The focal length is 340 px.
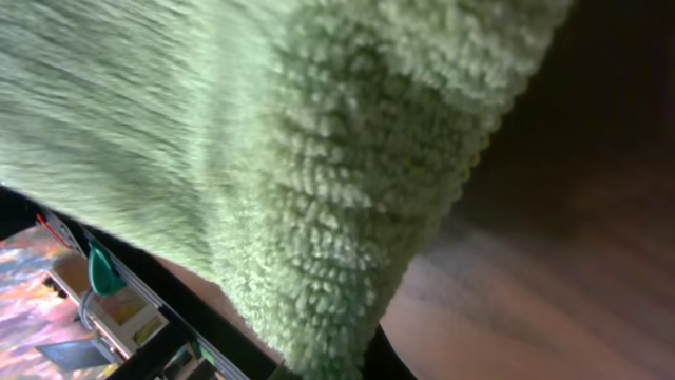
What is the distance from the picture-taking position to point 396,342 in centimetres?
14.6

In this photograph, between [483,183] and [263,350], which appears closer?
[483,183]

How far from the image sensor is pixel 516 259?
0.291 feet

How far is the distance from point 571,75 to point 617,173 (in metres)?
0.02

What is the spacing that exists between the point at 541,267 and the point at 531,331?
0.03 m

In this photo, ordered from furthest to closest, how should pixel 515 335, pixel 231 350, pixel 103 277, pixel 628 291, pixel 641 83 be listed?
1. pixel 103 277
2. pixel 231 350
3. pixel 515 335
4. pixel 628 291
5. pixel 641 83

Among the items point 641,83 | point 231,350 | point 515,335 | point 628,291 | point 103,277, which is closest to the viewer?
point 641,83

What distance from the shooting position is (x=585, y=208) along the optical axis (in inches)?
2.83

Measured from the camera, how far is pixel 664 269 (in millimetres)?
69

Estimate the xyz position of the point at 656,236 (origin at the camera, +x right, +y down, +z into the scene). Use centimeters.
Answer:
(6.4, 1.0, 6.7)

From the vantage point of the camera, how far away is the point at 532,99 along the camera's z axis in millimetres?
67

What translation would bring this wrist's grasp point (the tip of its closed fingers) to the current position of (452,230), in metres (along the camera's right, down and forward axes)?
(0.033, -0.023, 0.001)

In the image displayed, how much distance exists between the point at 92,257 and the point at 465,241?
37.2cm

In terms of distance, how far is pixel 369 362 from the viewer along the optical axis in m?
0.06

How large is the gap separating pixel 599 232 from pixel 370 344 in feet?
0.18

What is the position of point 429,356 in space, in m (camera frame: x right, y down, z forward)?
(0.038, 0.067, 0.136)

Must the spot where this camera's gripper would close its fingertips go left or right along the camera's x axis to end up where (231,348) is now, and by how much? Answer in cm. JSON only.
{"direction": "left", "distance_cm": 8.4}

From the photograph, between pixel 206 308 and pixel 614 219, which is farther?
pixel 206 308

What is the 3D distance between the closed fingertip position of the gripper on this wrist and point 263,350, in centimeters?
21.8

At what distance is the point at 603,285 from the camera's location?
0.259 ft

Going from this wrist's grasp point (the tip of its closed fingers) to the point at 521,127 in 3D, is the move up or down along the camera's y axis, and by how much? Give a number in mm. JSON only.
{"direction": "up", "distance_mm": 48}

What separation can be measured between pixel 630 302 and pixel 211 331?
0.28 metres

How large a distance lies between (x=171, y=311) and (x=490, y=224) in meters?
0.29

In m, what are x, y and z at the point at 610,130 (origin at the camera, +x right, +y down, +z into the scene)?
(0.051, -0.011, 0.062)

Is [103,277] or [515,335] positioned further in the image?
[103,277]

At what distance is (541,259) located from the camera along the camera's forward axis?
8.5 centimetres

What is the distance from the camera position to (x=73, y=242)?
1.178ft
